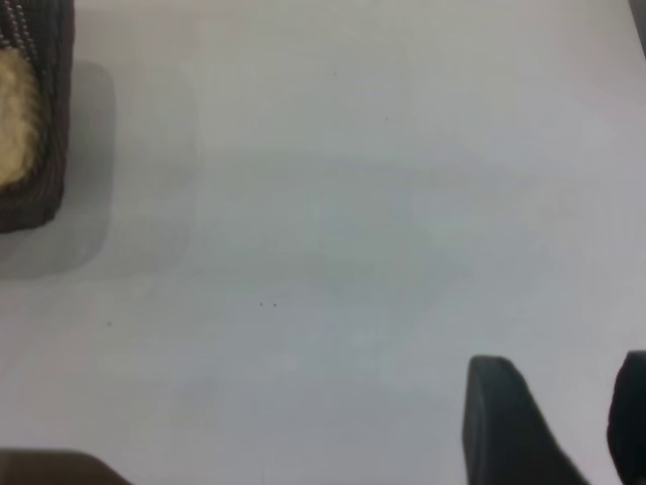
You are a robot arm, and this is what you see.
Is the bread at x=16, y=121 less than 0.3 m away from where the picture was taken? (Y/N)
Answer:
N
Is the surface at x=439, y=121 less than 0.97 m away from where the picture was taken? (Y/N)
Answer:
Y
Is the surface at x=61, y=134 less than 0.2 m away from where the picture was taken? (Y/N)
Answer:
N
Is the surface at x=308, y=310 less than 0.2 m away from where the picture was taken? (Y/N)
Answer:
N
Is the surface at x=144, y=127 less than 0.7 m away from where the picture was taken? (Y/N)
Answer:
Y
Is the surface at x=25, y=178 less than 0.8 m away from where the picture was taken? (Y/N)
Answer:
Y
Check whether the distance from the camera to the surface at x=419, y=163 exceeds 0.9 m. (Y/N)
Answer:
N
